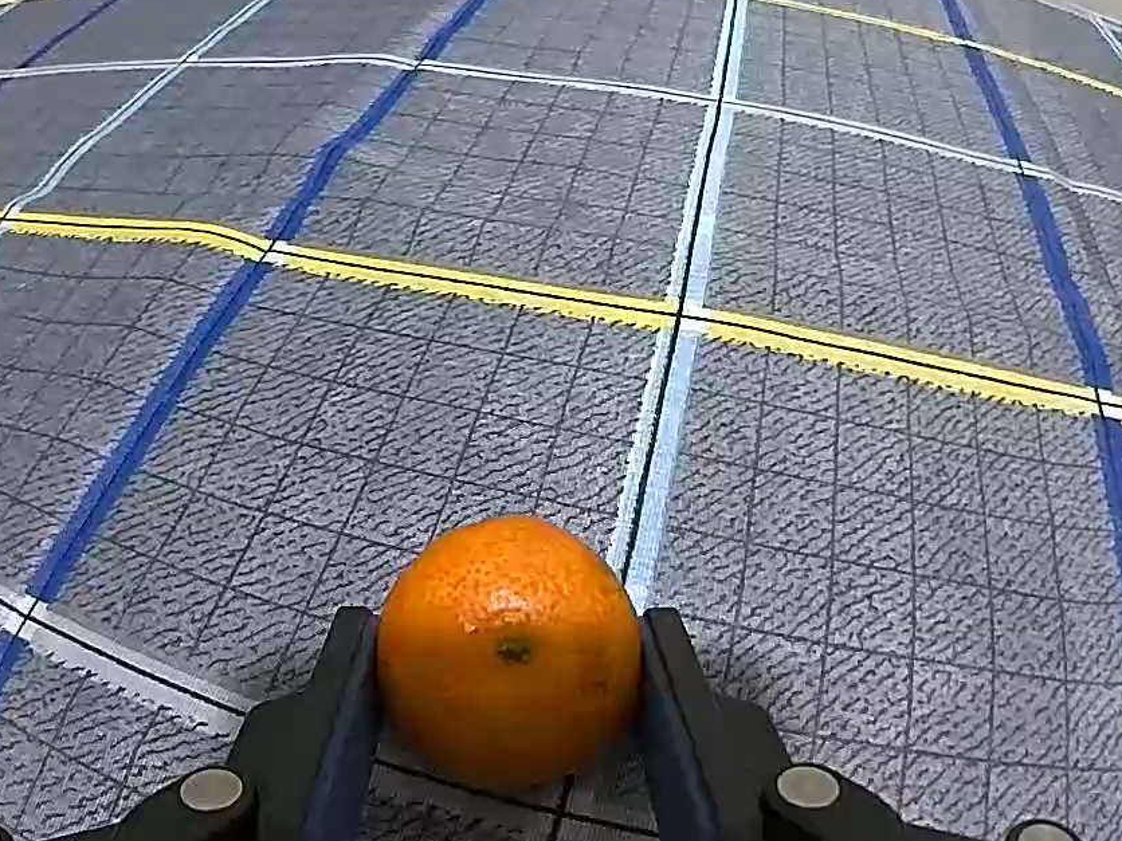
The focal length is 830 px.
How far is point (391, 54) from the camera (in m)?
0.28
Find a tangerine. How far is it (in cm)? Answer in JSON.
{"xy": [505, 637], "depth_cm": 10.1}
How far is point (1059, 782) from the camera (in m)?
0.11
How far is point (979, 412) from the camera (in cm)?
15.8
